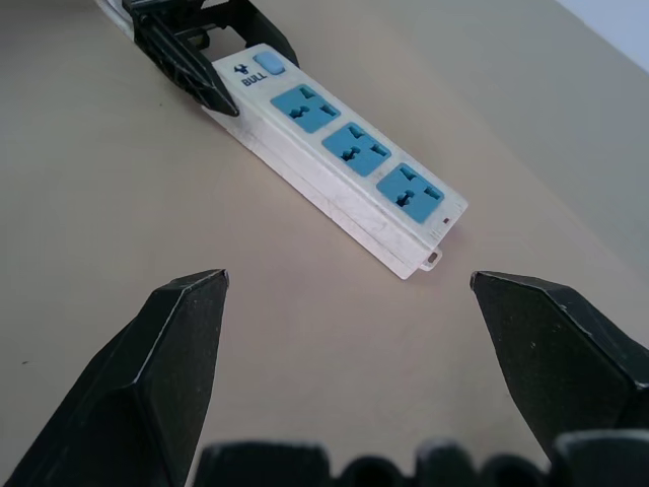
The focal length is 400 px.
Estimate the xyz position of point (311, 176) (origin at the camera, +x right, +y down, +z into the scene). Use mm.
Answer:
(-4, -39, 235)

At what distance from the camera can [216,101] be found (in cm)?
22.8

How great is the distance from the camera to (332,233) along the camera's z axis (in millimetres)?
243

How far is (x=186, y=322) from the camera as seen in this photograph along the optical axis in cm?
7.5

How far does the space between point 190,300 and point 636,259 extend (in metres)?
0.361

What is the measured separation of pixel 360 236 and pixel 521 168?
0.578 feet

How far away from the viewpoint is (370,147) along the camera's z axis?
242 mm

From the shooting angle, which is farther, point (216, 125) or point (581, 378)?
point (216, 125)

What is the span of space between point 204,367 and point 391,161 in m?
0.187

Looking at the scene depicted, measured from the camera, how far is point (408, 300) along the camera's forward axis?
0.235m

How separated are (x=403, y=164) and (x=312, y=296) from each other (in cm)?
9.7

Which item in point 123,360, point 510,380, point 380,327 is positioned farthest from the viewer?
point 380,327

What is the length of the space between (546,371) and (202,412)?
6.7 cm

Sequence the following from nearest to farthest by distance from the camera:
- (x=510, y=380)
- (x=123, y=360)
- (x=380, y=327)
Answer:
(x=123, y=360) < (x=510, y=380) < (x=380, y=327)

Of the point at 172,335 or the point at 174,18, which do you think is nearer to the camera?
the point at 172,335

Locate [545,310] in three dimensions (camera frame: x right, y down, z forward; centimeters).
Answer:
(4.3, 1.3, 7.5)

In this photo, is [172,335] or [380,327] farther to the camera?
[380,327]

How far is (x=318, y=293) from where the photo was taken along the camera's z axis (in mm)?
219

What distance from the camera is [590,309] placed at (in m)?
0.070

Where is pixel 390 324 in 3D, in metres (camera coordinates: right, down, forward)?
(0.040, 0.045, 0.223)

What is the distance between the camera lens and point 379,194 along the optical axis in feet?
0.736

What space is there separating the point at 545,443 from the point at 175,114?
0.834 feet

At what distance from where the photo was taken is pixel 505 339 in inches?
3.48
